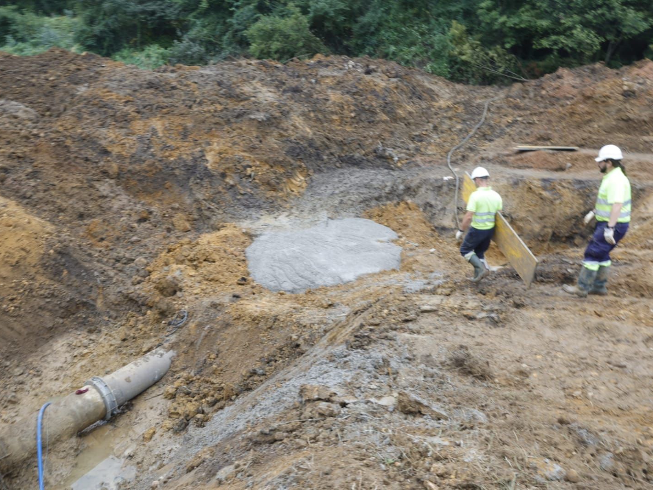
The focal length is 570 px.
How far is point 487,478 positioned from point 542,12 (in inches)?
486

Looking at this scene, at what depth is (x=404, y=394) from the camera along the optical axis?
4427mm

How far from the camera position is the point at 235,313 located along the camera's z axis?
6.87 meters

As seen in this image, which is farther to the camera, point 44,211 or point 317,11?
point 317,11

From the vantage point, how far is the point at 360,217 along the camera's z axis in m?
9.65

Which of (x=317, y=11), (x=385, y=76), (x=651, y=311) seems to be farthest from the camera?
(x=317, y=11)

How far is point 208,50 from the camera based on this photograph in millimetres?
16995

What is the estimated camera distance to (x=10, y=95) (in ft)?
33.1

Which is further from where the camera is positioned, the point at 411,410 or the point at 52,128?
the point at 52,128

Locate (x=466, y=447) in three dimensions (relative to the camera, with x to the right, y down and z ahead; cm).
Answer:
(95, 137, 383)

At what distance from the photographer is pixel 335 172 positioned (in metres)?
10.9

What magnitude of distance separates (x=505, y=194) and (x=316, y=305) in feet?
14.1

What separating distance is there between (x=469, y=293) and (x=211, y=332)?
10.4 feet

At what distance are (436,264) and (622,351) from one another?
326cm

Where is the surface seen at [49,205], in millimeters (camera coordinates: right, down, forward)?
(-4074, -584, 8306)

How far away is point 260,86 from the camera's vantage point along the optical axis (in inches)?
456

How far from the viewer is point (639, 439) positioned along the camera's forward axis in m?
3.98

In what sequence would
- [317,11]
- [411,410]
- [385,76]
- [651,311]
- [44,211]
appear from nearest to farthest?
[411,410] → [651,311] → [44,211] → [385,76] → [317,11]

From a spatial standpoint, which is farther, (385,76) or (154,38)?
(154,38)

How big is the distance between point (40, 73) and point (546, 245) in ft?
31.9

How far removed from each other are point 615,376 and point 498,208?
266 cm

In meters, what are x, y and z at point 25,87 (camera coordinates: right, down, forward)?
(-5.50, -2.88, 10.34)

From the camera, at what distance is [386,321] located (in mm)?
5911
